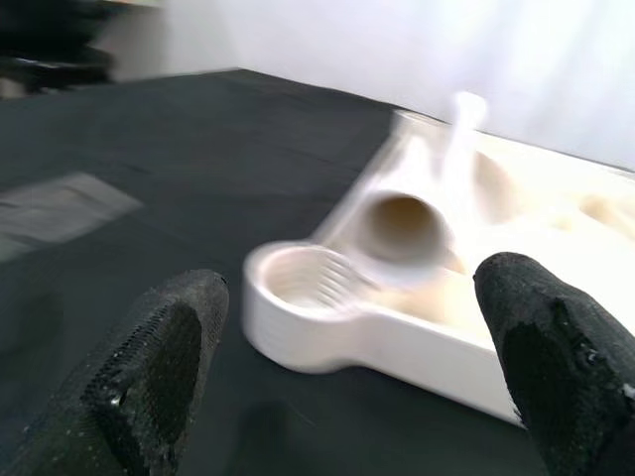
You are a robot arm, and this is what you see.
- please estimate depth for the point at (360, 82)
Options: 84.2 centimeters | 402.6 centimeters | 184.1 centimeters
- 84.2 centimeters
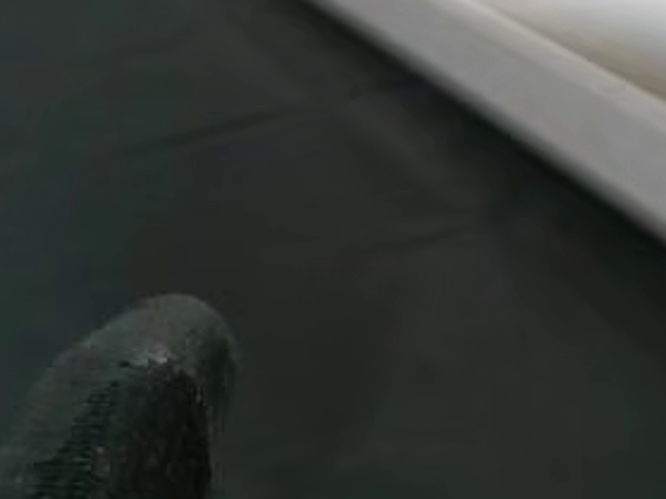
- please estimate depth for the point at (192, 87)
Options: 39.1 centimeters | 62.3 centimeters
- 39.1 centimeters
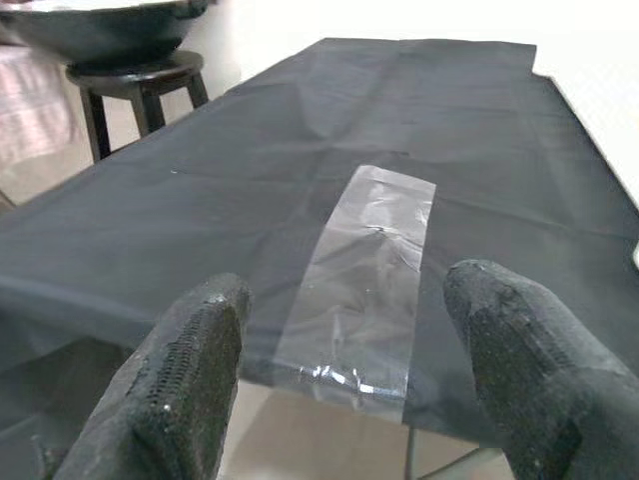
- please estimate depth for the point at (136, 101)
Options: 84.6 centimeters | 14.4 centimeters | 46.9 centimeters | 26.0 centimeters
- 84.6 centimeters
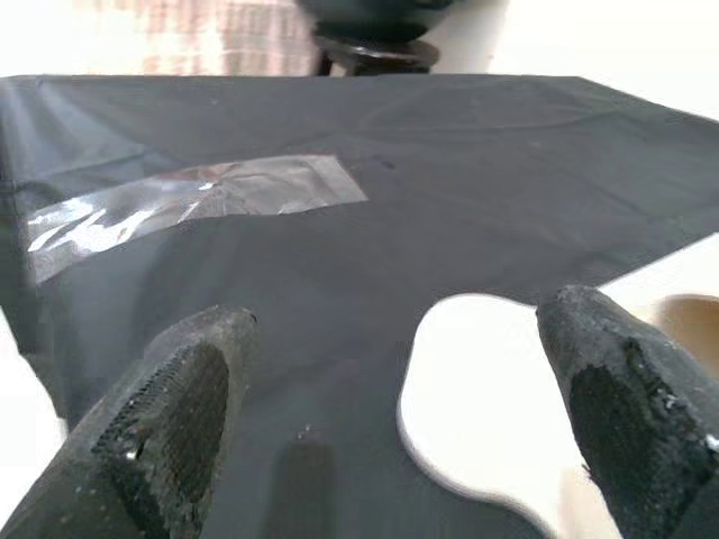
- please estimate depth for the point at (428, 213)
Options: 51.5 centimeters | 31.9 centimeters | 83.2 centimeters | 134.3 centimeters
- 31.9 centimeters
